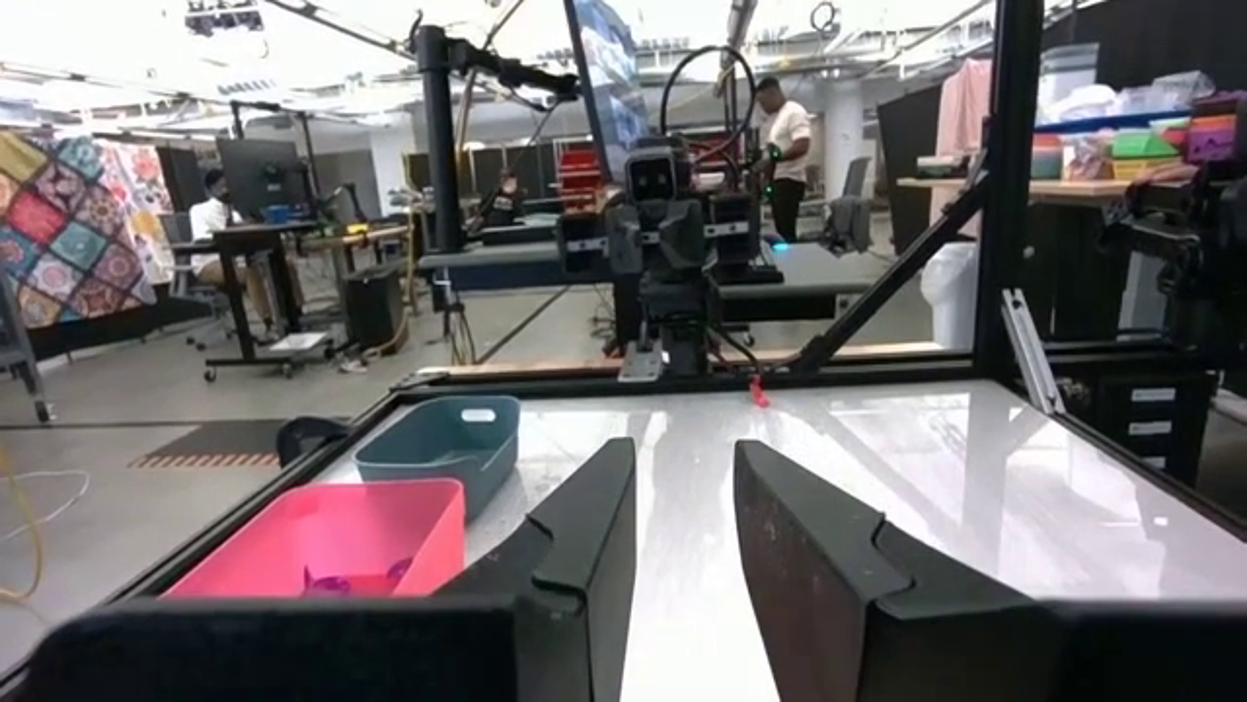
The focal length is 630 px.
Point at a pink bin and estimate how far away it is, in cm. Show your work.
Location: (336, 533)
Edges: (314, 486), (314, 578)
Apparent size = 578 - 486 = 92 px
Actual size ≈ 6.2 cm
Depth = focal length · actual size / apparent size = 630 · 6.2 / 92 = 42.5 cm
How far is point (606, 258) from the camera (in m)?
0.592
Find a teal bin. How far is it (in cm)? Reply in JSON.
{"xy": [453, 439], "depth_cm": 61.8}
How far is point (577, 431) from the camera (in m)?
0.669
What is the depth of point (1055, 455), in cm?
53.8
